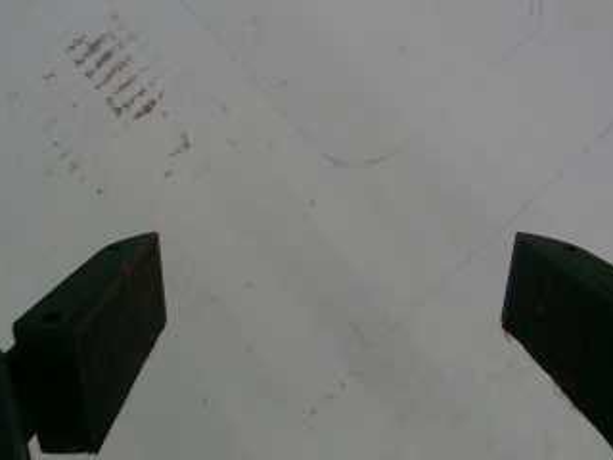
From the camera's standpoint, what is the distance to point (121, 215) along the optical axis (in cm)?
26.9

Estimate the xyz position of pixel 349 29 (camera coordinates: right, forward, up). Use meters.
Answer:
(0.030, 0.294, 0.141)

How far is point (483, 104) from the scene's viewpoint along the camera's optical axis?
0.923 ft

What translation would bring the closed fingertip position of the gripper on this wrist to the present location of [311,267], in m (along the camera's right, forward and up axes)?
(-0.003, 0.149, -0.017)

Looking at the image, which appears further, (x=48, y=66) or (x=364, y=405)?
(x=48, y=66)

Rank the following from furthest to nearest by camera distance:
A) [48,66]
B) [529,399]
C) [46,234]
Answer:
[48,66] → [46,234] → [529,399]

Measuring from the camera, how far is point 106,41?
0.968 ft

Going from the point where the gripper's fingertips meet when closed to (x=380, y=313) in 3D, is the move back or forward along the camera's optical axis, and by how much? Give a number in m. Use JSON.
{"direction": "forward", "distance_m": 0.143}

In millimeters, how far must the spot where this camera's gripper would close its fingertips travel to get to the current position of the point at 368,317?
153

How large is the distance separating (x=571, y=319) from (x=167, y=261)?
0.231m

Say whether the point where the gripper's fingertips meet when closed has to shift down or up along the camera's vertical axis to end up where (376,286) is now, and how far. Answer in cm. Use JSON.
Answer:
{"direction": "down", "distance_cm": 2.8}

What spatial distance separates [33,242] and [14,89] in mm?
114

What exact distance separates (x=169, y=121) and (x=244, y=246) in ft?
0.335

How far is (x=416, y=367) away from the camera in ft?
0.816

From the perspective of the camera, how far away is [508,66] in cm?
28.7

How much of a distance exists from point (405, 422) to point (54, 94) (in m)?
0.316

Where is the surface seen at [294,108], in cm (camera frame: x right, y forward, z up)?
(-0.9, 28.3, 8.3)

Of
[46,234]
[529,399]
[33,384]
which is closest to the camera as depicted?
[33,384]

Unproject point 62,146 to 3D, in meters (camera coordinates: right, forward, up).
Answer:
(-0.167, 0.279, 0.057)

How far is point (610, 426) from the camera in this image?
7.2cm

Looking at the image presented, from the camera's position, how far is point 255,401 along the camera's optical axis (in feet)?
0.807

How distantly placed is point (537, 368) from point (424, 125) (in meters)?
0.165

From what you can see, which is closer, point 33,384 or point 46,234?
point 33,384

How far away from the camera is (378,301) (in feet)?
0.842

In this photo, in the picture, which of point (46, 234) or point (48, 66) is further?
point (48, 66)

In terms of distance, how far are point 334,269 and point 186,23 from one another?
0.205 meters

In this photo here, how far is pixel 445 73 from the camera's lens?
0.286 metres
